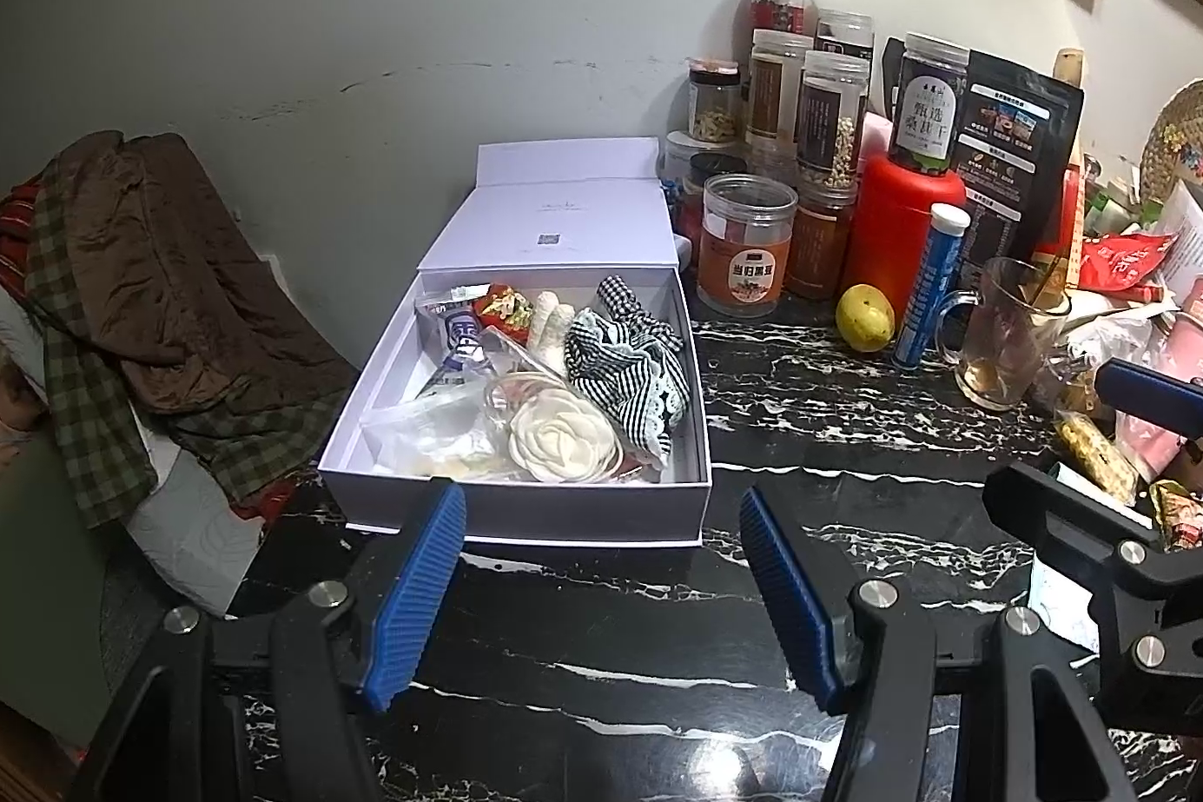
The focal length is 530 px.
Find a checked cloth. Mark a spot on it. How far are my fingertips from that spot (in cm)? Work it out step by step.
Where the fingertips would meet: pixel (596, 486), depth ≈ 13.1 cm
Checked cloth: pixel (625, 368), depth ≈ 33.7 cm
Forward = object depth - fingertip depth = 33.7 - 13.1 = 20.6 cm
Right of the fingertips ≈ 1.8 cm
Down from the fingertips ≈ -2.1 cm
Straight-line distance = sqrt(forward^2 + right^2 + down^2) = sqrt(20.6^2 + 1.8^2 + (-2.1)^2) = 20.8 cm
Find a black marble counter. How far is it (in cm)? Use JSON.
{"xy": [599, 717], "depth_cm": 21.7}
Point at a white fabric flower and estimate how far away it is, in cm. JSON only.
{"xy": [559, 442], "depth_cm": 32.0}
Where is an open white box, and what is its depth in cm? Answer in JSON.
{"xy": [512, 516], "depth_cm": 28.6}
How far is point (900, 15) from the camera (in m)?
0.440
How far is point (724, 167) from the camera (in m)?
0.499
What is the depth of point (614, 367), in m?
0.339
